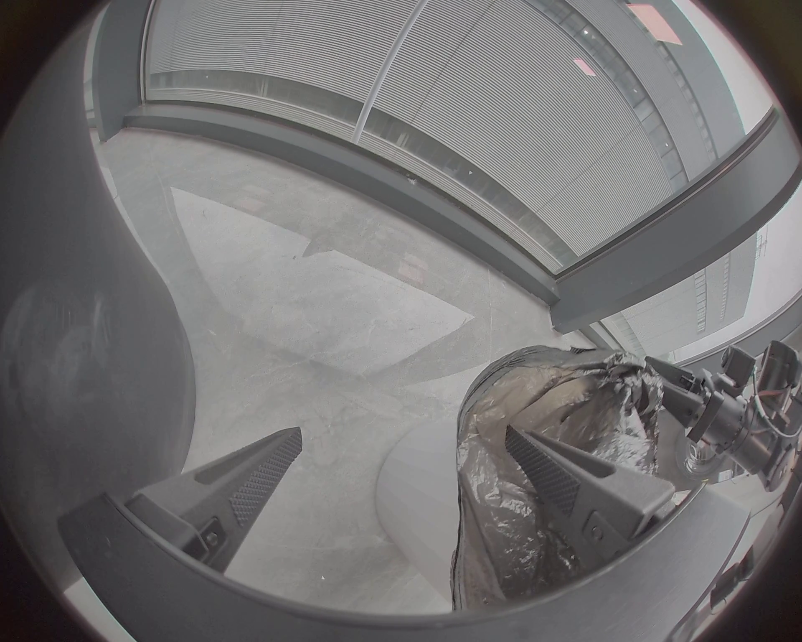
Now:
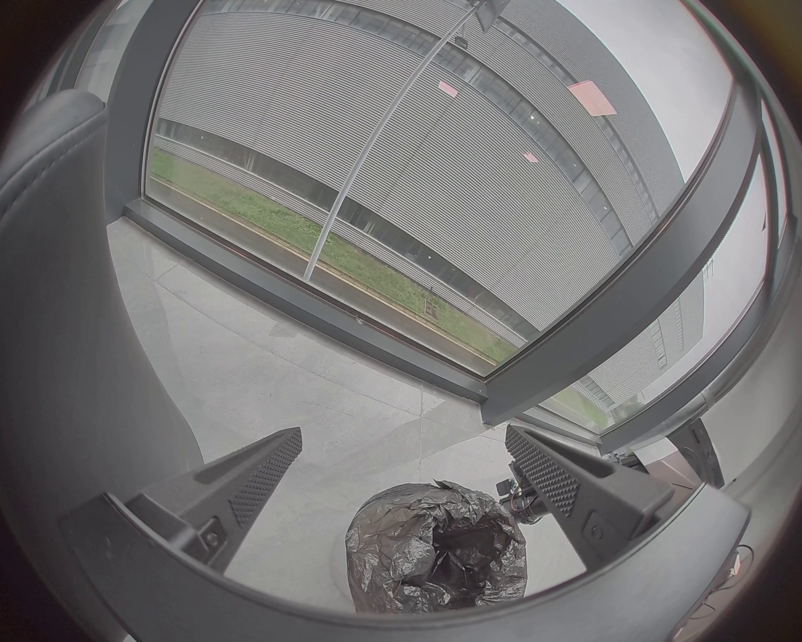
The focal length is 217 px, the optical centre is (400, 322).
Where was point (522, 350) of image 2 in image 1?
[606, 244]
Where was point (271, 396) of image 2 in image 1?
[297, 261]
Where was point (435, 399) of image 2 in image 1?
[504, 289]
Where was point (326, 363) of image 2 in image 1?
[372, 228]
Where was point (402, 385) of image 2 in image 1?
[467, 266]
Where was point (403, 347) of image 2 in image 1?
[468, 220]
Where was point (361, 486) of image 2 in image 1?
[420, 384]
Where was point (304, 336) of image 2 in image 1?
[342, 197]
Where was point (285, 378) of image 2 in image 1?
[317, 240]
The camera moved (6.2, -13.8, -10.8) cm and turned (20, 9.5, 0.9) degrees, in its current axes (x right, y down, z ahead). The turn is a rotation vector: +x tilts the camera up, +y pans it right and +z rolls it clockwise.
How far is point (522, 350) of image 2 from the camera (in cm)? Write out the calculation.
Same point in image 1: (606, 244)
Lens distortion: too large to triangulate
Depth by eye ≈ 67.4 cm
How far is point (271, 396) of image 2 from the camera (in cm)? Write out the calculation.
Same point in image 1: (297, 261)
Lens distortion: too large to triangulate
Depth by eye ≈ 39.2 cm
